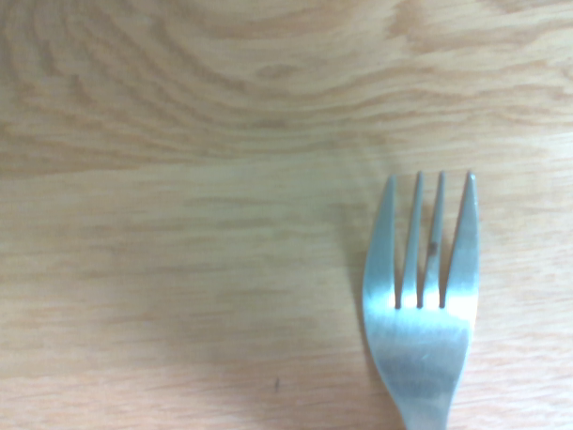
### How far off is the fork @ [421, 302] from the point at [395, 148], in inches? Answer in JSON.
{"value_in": 1.5}

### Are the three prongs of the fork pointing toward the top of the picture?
The prongs do point toward the top, but the fork has four of them, not three.

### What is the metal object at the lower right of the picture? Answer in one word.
Fork

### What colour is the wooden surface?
The wooden surface is light brown.

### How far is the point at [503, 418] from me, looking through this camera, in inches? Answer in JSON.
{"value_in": 5.7}

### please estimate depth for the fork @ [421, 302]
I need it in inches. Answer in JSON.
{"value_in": 5.6}

